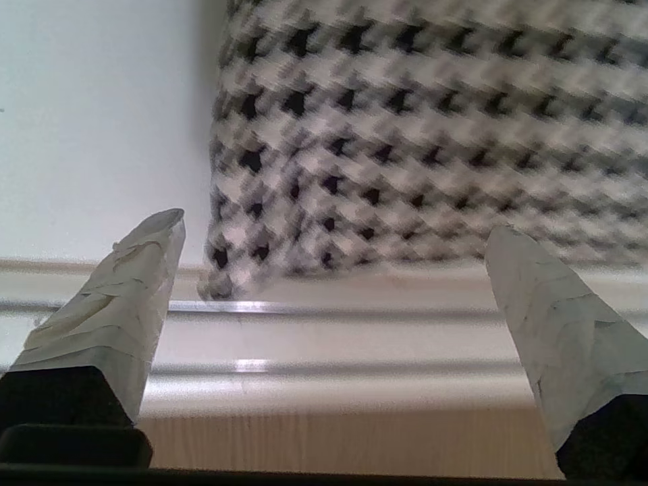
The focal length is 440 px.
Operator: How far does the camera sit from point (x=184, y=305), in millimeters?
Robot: Roughly 295mm.
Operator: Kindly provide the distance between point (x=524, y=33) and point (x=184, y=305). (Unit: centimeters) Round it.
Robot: About 25cm apart.
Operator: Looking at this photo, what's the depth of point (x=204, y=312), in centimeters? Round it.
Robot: The depth is 30cm.
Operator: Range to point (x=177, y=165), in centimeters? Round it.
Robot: The camera is 28cm from point (x=177, y=165).
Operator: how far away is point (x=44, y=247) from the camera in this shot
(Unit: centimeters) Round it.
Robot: Somewhere near 26cm.
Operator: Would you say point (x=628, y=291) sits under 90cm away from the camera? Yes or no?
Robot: yes
